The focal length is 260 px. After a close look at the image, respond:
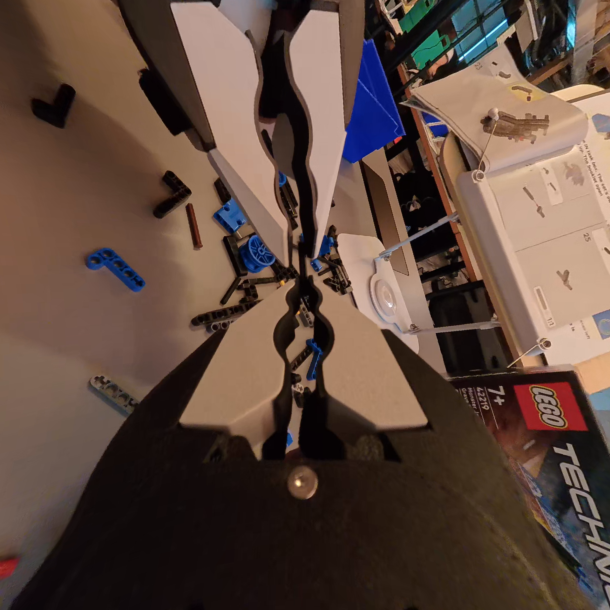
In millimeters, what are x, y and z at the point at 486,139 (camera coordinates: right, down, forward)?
(202, -184, 285)

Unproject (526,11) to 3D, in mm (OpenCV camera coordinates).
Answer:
(1287, -1705, 1486)

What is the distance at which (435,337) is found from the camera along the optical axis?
1.840 feet

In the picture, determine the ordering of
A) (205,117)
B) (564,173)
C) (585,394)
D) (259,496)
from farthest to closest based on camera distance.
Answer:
(564,173), (585,394), (205,117), (259,496)

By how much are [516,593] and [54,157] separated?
0.263m

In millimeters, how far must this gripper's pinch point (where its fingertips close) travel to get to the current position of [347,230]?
293

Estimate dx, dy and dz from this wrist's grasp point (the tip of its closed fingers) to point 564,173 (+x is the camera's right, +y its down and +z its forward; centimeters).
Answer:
(29.4, -13.4, 13.8)

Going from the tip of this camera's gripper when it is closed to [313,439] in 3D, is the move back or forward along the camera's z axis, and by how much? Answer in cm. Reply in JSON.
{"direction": "forward", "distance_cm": 7.5}

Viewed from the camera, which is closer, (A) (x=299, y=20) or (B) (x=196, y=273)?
(A) (x=299, y=20)

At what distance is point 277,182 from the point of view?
0.117 m

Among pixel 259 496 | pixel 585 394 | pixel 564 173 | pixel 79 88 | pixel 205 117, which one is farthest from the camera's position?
pixel 564 173

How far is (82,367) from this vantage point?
0.466ft

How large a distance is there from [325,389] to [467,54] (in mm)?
6742

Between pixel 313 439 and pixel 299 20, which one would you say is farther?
pixel 313 439

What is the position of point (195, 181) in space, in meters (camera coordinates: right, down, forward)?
(-0.099, -0.112, 0.232)

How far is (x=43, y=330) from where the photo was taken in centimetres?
13.5

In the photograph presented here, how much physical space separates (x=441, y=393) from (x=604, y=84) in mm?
8097

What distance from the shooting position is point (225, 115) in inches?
3.92

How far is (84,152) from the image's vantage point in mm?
174

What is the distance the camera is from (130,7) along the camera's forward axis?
7.9 centimetres

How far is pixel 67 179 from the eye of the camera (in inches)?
6.39

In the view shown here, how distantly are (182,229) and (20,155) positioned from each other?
0.304 feet

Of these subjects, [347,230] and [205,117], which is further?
[347,230]

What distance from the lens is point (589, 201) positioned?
0.292m

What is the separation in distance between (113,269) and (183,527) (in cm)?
16.7

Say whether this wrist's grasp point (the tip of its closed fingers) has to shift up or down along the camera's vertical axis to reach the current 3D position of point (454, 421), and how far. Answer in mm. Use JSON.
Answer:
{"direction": "down", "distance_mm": 44}
